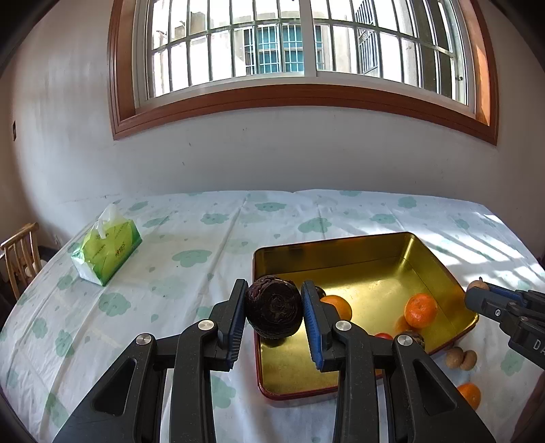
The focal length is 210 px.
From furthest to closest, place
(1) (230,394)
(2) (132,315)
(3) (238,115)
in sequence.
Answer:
(3) (238,115), (2) (132,315), (1) (230,394)

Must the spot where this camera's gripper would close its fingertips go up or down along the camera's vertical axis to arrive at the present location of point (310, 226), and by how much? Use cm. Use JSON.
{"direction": "up", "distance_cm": 4.4}

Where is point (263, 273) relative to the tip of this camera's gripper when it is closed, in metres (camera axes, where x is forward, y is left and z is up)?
(0.140, 0.014, -0.021)

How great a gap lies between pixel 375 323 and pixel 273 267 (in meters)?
0.149

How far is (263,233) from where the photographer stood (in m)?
0.373

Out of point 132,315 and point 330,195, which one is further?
point 330,195

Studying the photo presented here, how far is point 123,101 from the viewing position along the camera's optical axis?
0.547m

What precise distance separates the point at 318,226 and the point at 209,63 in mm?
807

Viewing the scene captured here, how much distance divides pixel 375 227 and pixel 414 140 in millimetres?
393

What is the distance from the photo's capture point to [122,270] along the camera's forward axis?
0.292 meters

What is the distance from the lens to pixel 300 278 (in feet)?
0.898

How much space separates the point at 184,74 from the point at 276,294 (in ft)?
3.215

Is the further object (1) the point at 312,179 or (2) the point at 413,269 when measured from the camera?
(1) the point at 312,179

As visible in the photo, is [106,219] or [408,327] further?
[106,219]

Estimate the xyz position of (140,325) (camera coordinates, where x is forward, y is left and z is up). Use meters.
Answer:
(0.207, 0.170, -0.120)

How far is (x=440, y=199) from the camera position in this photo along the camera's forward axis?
0.455m

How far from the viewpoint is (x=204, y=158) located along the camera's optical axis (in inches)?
24.88

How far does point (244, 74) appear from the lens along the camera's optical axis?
654 millimetres

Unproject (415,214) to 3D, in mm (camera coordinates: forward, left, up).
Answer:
(403, -327, 38)

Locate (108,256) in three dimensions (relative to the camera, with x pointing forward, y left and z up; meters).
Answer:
(0.268, 0.277, -0.042)

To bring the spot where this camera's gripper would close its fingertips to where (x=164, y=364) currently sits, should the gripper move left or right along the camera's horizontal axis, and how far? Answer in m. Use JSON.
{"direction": "left", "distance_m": 0.044}

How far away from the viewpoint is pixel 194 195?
536 mm

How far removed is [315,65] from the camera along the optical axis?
515 millimetres

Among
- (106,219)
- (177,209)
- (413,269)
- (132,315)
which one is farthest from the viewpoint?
(177,209)

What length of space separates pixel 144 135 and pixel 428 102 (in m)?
0.966

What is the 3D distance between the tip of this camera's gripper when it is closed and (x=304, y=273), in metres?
0.157

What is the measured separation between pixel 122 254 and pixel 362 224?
452 millimetres
